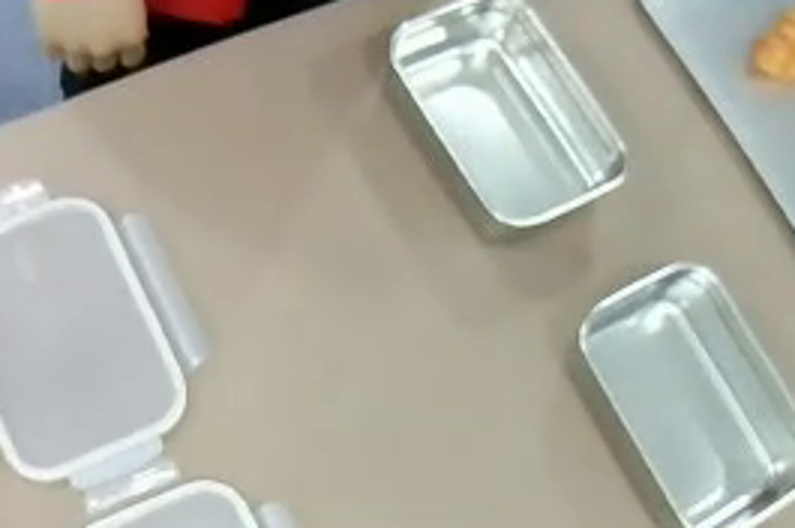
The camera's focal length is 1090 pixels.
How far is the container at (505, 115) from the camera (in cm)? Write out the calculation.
Actual span ≈ 18.3 cm
Opposite edges: (436, 13), (567, 210)
Span in the image = √((567 − 436)² + (210 − 13)²) = 237 px
Distance from the camera = focal length × actual span ÷ span in the image = 1090 × 18.3 ÷ 237 = 84.2 cm
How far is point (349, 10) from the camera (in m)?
0.84
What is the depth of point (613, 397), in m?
0.72
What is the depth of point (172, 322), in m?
0.74
